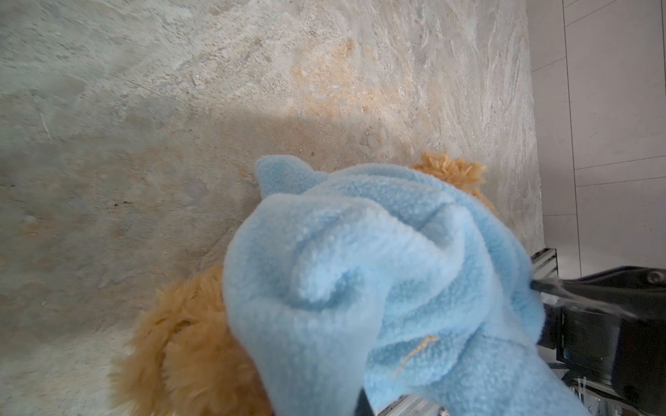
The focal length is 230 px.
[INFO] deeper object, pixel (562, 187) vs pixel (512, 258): Pixel (562, 187).
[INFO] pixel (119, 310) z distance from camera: 144 millimetres.
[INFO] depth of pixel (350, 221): 64 millimetres.
